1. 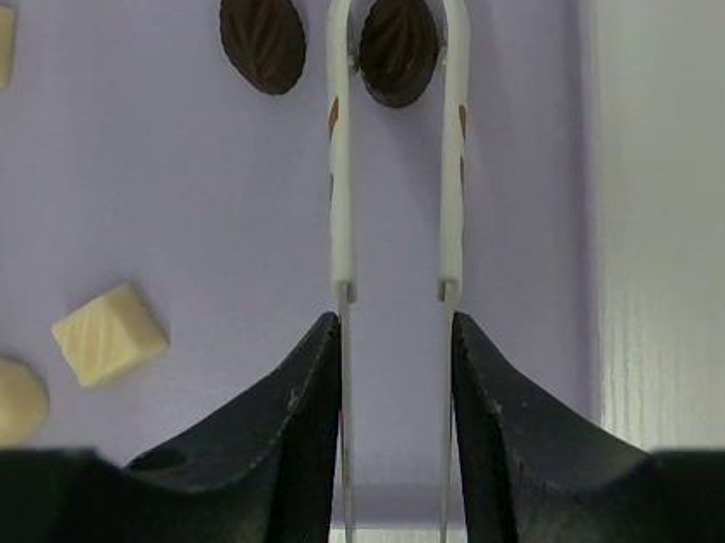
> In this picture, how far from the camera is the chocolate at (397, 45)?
0.191m
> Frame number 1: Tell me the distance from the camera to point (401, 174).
0.215m
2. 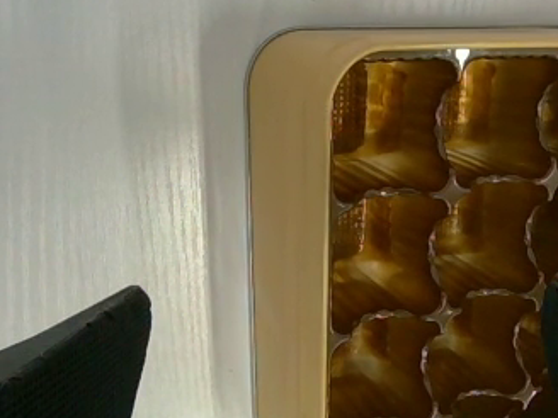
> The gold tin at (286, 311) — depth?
0.217m
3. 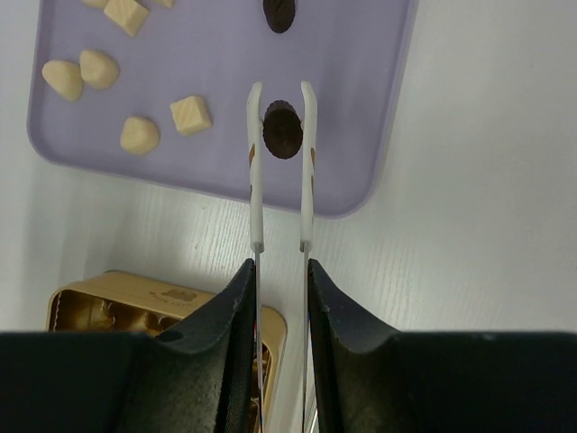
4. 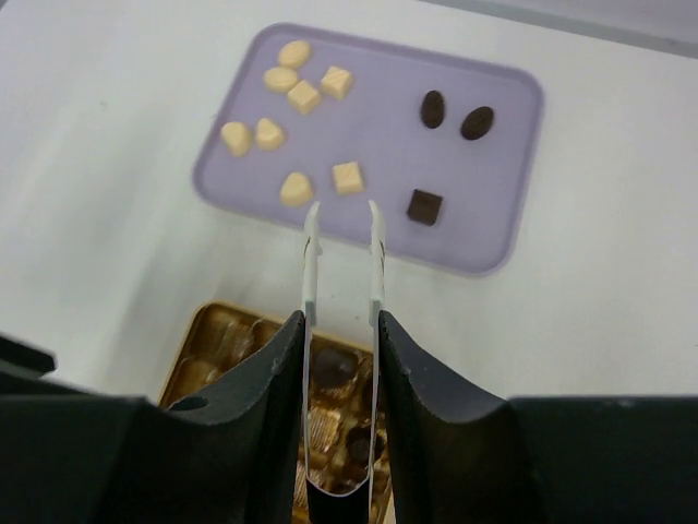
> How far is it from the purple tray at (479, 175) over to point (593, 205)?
0.106m
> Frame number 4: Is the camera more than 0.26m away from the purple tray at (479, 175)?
Yes
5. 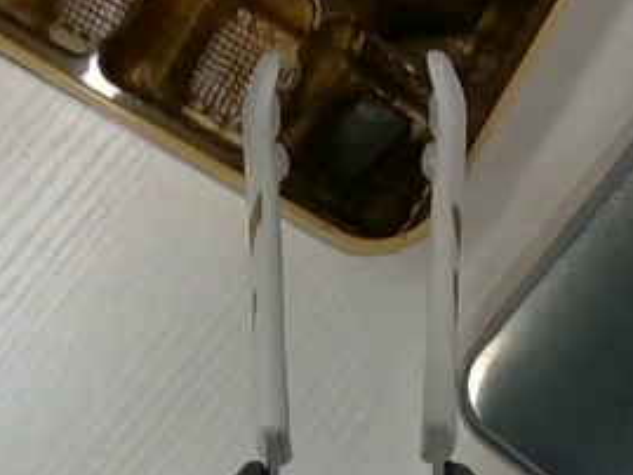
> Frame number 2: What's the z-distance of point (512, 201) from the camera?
0.242m
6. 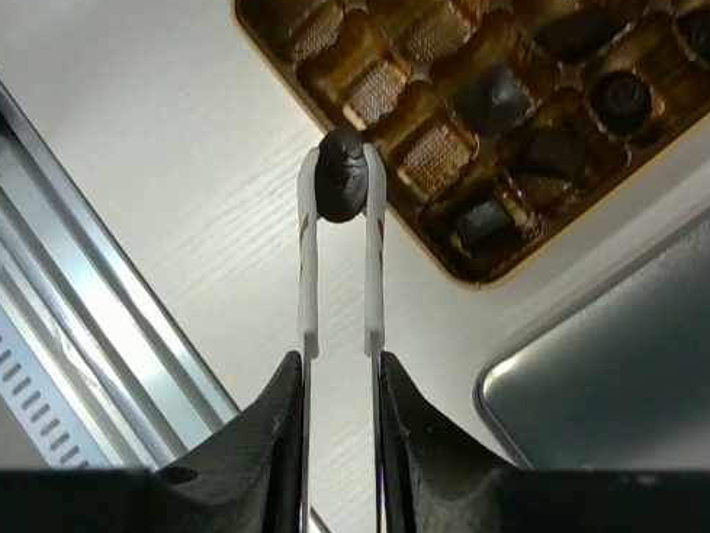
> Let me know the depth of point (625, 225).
0.276m
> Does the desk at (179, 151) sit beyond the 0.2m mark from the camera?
Yes
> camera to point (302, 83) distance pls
0.254m
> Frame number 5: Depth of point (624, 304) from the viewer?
0.278m
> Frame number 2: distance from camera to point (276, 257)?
0.219m
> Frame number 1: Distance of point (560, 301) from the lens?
0.210m
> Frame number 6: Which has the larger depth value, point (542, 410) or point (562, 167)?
Point (542, 410)
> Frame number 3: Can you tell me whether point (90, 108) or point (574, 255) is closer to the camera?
Point (574, 255)
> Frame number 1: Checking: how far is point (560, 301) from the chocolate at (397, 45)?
0.094m
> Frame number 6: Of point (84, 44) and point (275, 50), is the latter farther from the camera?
No
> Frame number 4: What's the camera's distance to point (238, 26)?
0.481m
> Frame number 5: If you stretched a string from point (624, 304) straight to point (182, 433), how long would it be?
0.141m
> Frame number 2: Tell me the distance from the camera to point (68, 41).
0.200m
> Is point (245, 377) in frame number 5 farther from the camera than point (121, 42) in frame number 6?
No
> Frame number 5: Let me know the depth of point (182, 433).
0.277m
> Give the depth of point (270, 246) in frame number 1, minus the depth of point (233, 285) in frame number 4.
-0.166m
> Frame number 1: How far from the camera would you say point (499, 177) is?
0.210m
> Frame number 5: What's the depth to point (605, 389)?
0.277m
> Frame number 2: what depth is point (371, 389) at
0.242m
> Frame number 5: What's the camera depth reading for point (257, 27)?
0.263m
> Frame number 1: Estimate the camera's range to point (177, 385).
0.235m
